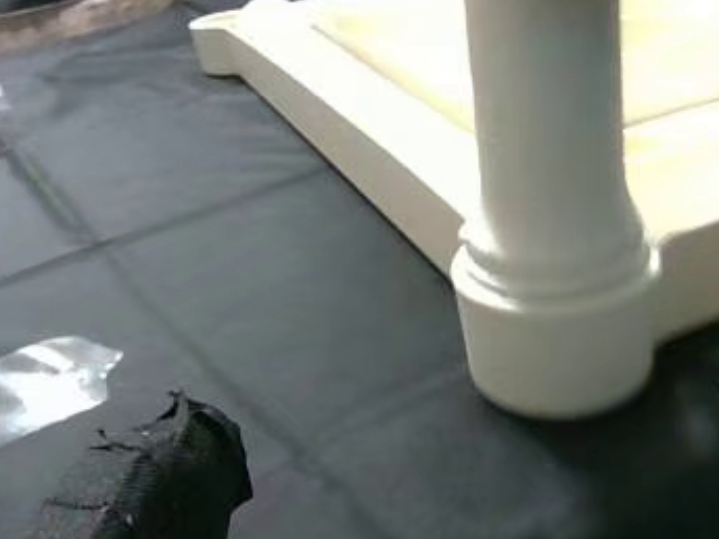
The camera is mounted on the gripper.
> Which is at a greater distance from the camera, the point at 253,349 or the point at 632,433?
The more distant is the point at 253,349.
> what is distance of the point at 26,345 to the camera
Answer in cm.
The camera is 32.7 centimetres from the point at 26,345.
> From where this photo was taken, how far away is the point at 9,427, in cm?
28.0 centimetres.
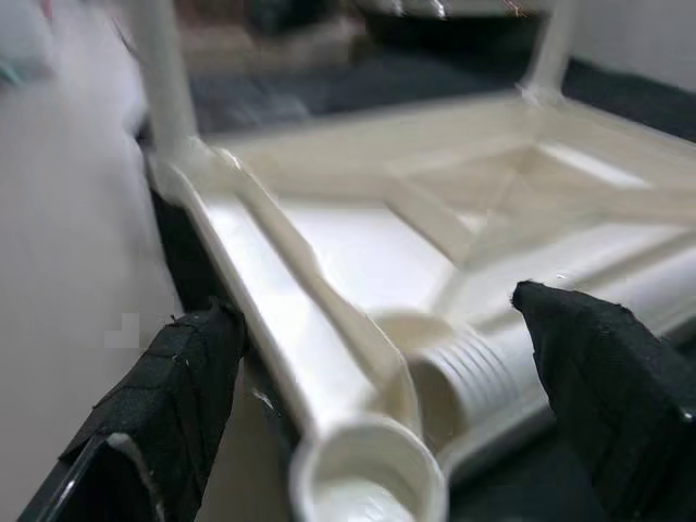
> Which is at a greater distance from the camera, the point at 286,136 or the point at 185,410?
The more distant is the point at 286,136.
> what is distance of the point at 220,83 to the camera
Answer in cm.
The camera is 78.9 centimetres from the point at 220,83.
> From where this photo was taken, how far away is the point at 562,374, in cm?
8.6 centimetres.
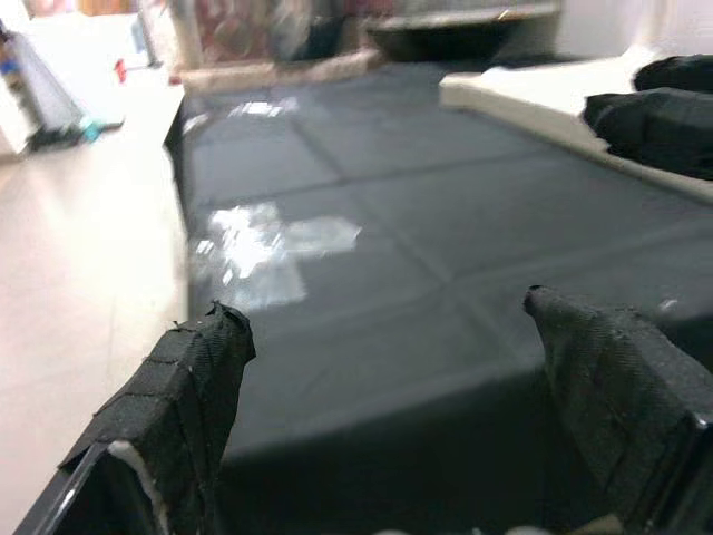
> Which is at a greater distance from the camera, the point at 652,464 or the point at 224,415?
The more distant is the point at 224,415.
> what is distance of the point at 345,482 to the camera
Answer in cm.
The camera is 19.3 centimetres from the point at 345,482.
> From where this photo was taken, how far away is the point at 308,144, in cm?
55.3 centimetres.
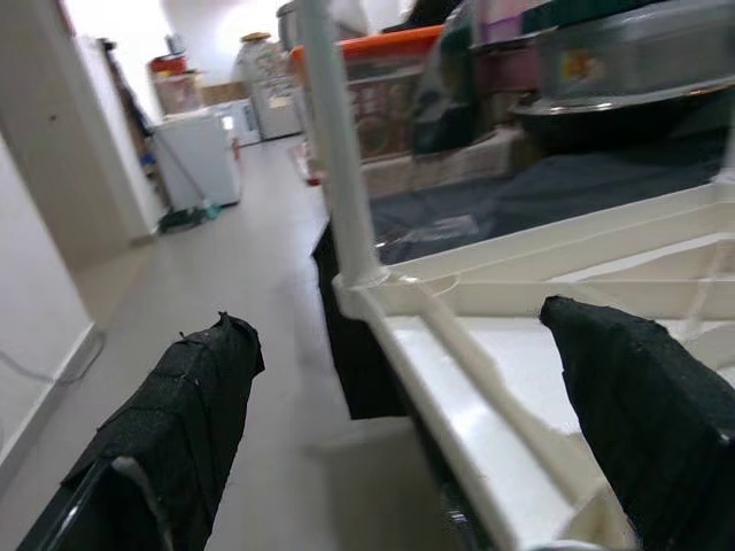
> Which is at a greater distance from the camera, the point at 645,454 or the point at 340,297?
The more distant is the point at 340,297.
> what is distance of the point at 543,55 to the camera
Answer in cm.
The camera is 102.3 centimetres from the point at 543,55.
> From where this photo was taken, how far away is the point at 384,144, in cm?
118.4 centimetres.
